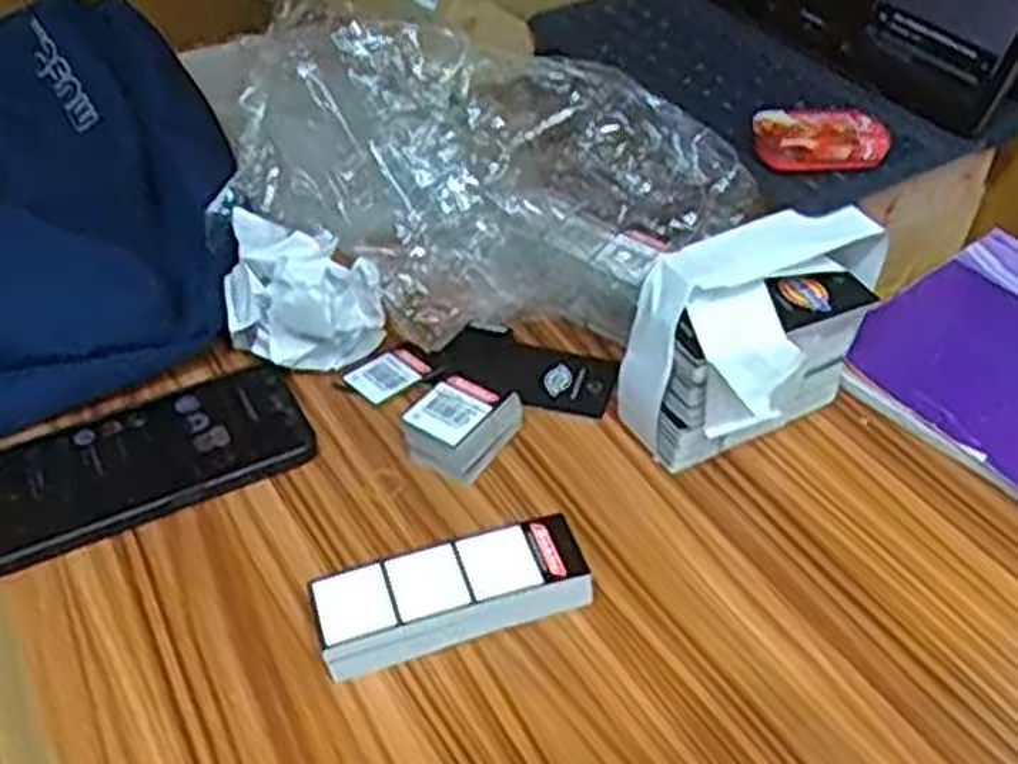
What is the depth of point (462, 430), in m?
0.529
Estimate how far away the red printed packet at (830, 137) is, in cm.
55.1
